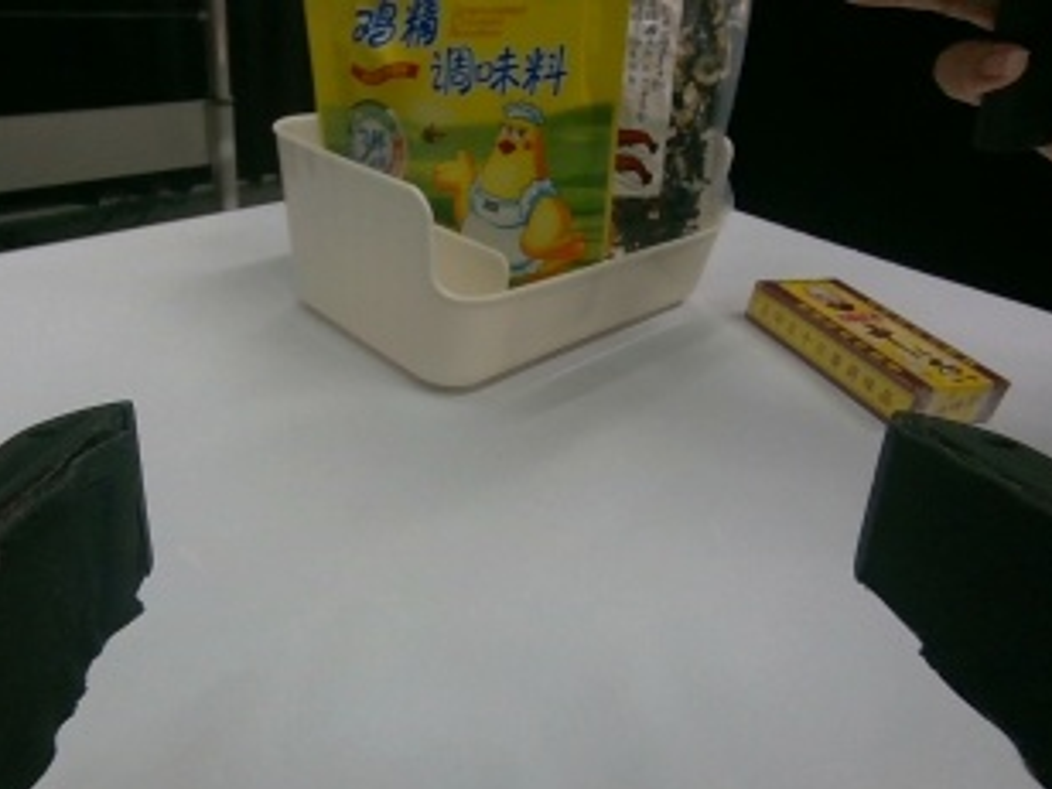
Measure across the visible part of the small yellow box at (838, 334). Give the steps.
Actual size ≈ 12.8 cm
Edge pixels: (756, 285), (978, 419)
Size in pixels = sqrt((978 - 756)^2 + (419 - 285)^2) = 259 px
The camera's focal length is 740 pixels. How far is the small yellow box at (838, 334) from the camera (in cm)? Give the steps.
Depth = focal length * actual size / size in pixels = 740 * 12.8 / 259 = 36.6 cm
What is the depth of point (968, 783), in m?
0.198
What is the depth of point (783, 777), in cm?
19.4
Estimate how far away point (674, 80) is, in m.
0.369
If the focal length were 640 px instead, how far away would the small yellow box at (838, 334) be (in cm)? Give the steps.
Depth = focal length * actual size / size in pixels = 640 * 12.8 / 259 = 31.6 cm
